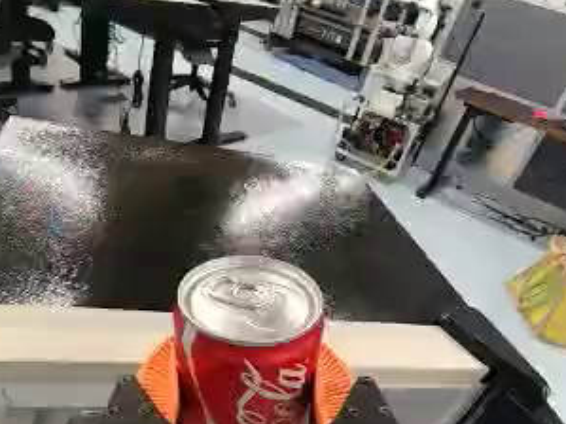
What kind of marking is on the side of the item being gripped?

White cursive lettering

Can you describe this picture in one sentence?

A gripper with orange fingers holds a red soda can in front of a dark tabletop, in a room with desks, chairs and robotic-looking equipment.

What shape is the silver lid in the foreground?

Round

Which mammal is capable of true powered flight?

The bat

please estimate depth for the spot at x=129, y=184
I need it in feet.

About 1.5 ft.

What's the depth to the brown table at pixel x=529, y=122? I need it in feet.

About 9.1 ft.

